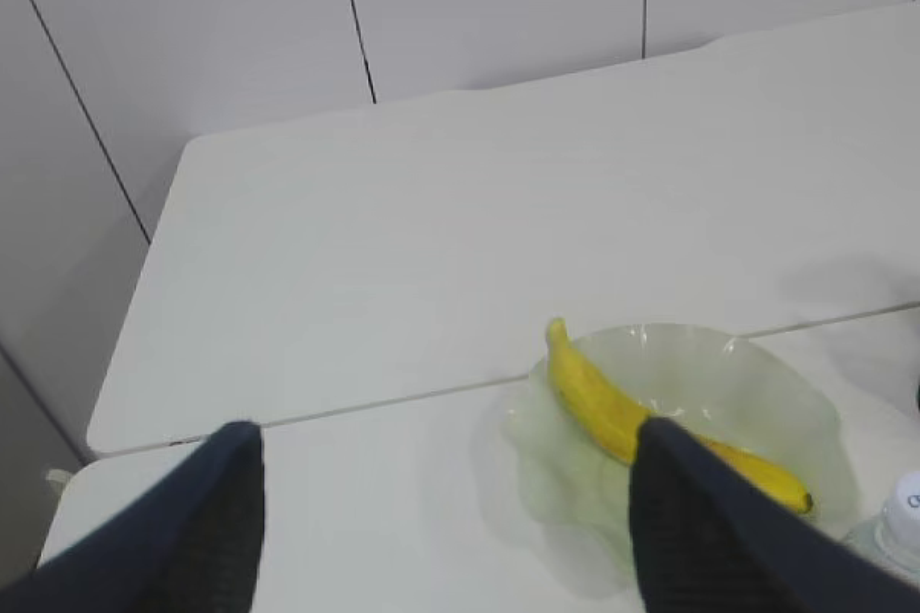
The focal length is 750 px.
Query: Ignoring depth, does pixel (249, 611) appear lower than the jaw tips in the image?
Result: Yes.
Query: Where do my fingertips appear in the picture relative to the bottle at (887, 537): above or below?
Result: In the picture, the fingertips are above the bottle at (887, 537).
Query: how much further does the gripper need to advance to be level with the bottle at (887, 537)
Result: Estimated 15.6 cm.
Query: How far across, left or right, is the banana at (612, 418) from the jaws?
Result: My estimate is 12.5 cm to the right.
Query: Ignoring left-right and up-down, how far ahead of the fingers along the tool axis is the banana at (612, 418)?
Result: Roughly 36.9 cm.
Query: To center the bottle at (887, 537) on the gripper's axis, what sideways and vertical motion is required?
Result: Aligning the claw with the bottle at (887, 537) in the gripper frame takes 18.7 cm to the right and 14.3 cm down.
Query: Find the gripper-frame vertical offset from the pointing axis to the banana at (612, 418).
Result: The up/down offset of the banana at (612, 418) from the tool axis, in the gripper's own frame, is 21.8 cm down.
